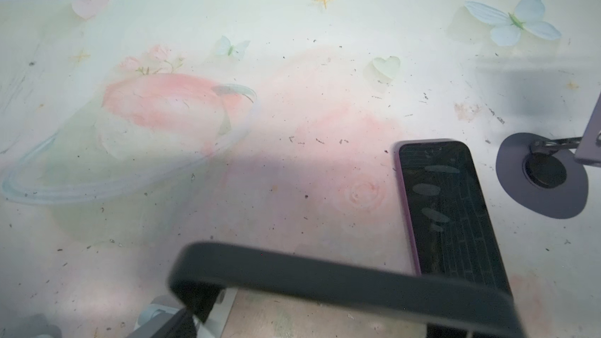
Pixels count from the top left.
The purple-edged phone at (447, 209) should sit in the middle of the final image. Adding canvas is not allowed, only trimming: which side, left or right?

Left

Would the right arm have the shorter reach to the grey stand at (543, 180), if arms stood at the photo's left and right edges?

Yes

